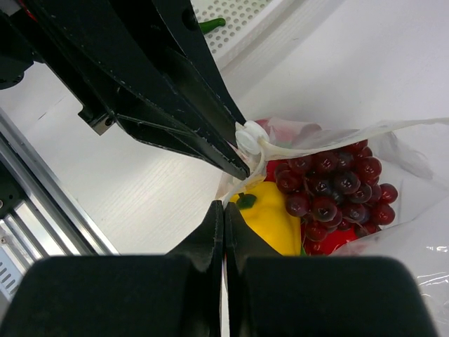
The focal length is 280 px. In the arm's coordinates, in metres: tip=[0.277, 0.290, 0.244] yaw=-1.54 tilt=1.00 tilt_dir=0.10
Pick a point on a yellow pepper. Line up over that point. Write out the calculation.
Yellow pepper: at (270, 217)
Spot straight below the gripper: (243, 206)
Error right in the image ≈ 0.029 m
Error up in the image ≈ -0.010 m
Image right, in the arm's axes = (cos(yaw), sin(yaw)) = (cos(-1.54), sin(-1.54)) = (0.031, -1.000)
Image up, in the arm's axes = (-sin(yaw), cos(yaw)) = (1.000, 0.031)
Move = error right × image right + error up × image up = 0.029 × (0.031, -1.000) + (-0.010) × (1.000, 0.031) = (-0.009, -0.029) m
New position = tip + move = (0.277, 0.290) + (-0.009, -0.029) = (0.268, 0.261) m
Distance to move = √((-0.009)² + (-0.029)²) = 0.030 m
Lined up before moving (within 0.02 m)? 0.030 ≥ 0.02, so no
